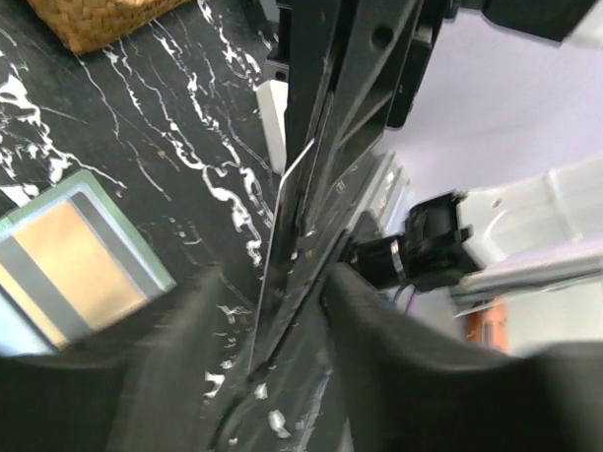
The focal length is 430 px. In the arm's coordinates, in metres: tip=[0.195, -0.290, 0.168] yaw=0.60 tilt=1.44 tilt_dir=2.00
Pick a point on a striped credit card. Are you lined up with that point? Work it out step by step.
Striped credit card: pixel (64, 267)
Spot straight below the gripper: (54, 332)
Error right in the image ≈ -0.012 m (as if seen from straight overhead; perspective puts the point's pixel right of the landing spot)
Error up in the image ≈ 0.030 m
Image right, in the arm's axes = (cos(yaw), sin(yaw)) = (cos(0.60), sin(0.60)) = (0.825, 0.565)
Image up, in the arm's axes = (-sin(yaw), cos(yaw)) = (-0.565, 0.825)
Move = error right · image right + error up · image up = -0.012 · (0.825, 0.565) + 0.030 · (-0.565, 0.825) = (-0.027, 0.018) m
Goal = tip + move = (0.195, -0.290) + (-0.027, 0.018) = (0.168, -0.272) m
Distance to move = √((-0.027)² + 0.018²) = 0.032 m
Lined up (within 0.02 m)? 0.032 ≥ 0.02, so no
